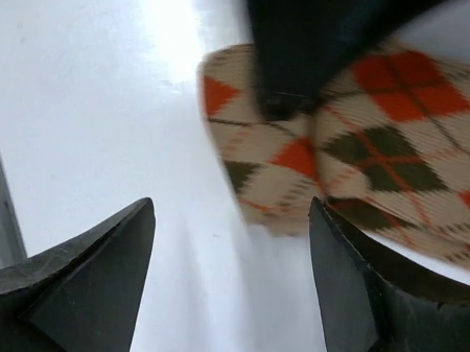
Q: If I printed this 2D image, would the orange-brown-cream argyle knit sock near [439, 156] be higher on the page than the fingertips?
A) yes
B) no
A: A
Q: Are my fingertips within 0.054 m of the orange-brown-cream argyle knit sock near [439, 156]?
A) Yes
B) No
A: B
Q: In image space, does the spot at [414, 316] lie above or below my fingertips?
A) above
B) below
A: B
